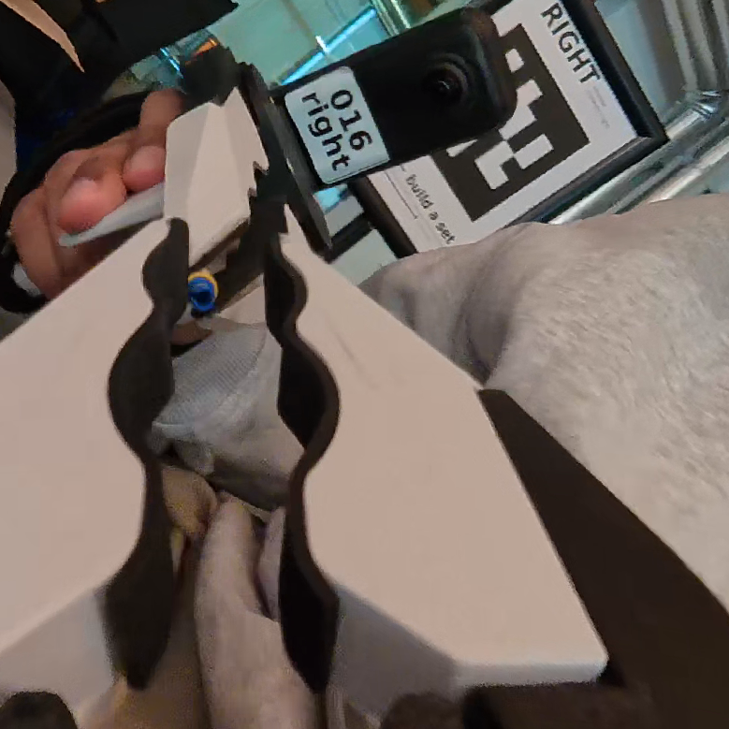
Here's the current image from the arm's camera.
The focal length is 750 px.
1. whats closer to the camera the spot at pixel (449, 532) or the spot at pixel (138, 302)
the spot at pixel (449, 532)
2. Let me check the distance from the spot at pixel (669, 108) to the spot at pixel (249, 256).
3.693m
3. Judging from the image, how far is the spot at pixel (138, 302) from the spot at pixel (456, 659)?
0.065m
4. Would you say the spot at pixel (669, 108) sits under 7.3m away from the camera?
yes
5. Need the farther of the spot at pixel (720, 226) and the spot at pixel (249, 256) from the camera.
the spot at pixel (720, 226)
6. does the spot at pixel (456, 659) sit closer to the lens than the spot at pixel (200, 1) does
yes
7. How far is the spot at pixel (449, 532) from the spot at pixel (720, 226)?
0.362m
